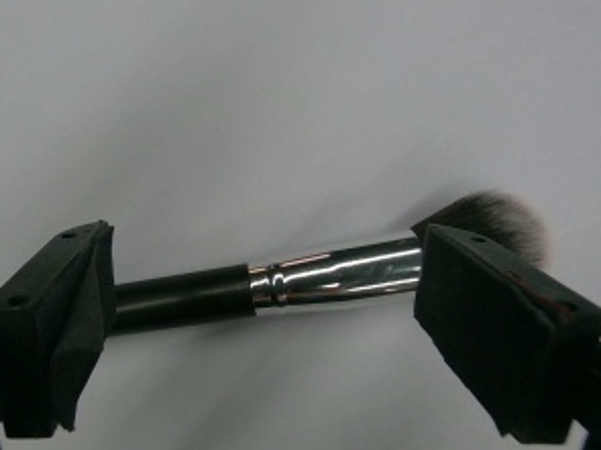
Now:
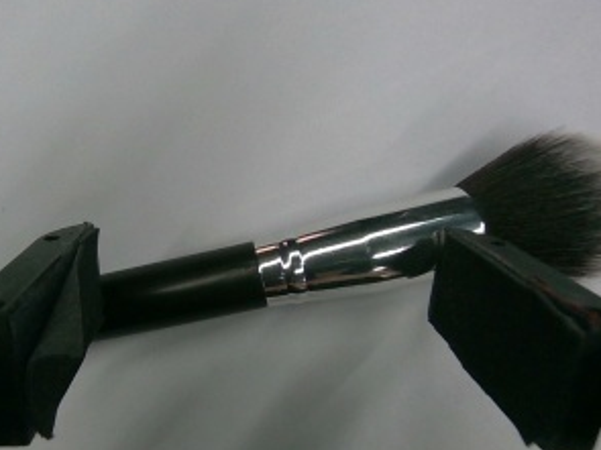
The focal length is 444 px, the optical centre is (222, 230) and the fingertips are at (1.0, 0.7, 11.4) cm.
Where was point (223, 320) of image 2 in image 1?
[219, 326]
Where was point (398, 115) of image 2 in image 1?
[370, 165]
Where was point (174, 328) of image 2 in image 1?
[177, 331]
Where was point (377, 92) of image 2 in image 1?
[354, 145]
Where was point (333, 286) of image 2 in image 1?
[309, 302]
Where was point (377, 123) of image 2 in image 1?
[353, 171]
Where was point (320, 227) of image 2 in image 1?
[302, 255]
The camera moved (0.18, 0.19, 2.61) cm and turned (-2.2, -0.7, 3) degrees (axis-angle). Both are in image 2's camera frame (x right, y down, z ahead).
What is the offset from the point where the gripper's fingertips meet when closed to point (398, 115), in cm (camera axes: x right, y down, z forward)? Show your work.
In image 1: (370, 165)
Lens distortion: small
Corrected for the turn = (370, 165) rotated by (2.2, 0.7, -3) degrees = (373, 139)
Parallax in x = 373 - 398 = -25 px
Pixels from centre = 373 - 222 = 151 px
Depth = (focal length × move right - pixels from centre × move ahead) / parallax = (444 × 0.18 - 151 × 2.61) / (-25) = (79.92 - 394.11) / (-25) = -314.19 / (-25) = 12.6 cm
Right of the camera = (x - centre x) × depth / focal length = (398 - 222) × 12.6 / 444 = 5.0 cm
Down from the camera = (y - centre y) × depth / focal length = (115 - 230) × 12.6 / 444 = -3.3 cm
From the fingertips = (right, down, depth) - fingertips = (5.0, -3.3, 12.6) - (1.0, 0.7, 11.4) = (4.0, -4.0, 1.2) cm
If I closed now, would that point be between the fingertips? no
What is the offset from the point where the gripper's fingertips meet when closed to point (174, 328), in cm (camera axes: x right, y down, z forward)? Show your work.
In image 1: (177, 331)
Lens distortion: small
Corrected for the turn = (177, 331) rotated by (2.2, 0.7, -3) degrees = (188, 315)
Parallax in x = 188 - 174 = 14 px
Pixels from centre = 188 - 222 = -34 px
Depth = (focal length × move right - pixels from centre × move ahead) / parallax = (444 × 0.18 - (-34) × 2.61) / 14 = (79.92 - (-88.74)) / 14 = 168.66 / 14 = 12.0 cm
Right of the camera = (x - centre x) × depth / focal length = (174 - 222) × 12.0 / 444 = -1.3 cm
Down from the camera = (y - centre y) × depth / focal length = (328 - 230) × 12.0 / 444 = 2.6 cm
From the fingertips = (right, down, depth) - fingertips = (-1.3, 2.6, 12.0) - (1.0, 0.7, 11.4) = (-2.3, 1.9, 0.6) cm
If I closed now, would that point be between the fingertips? no
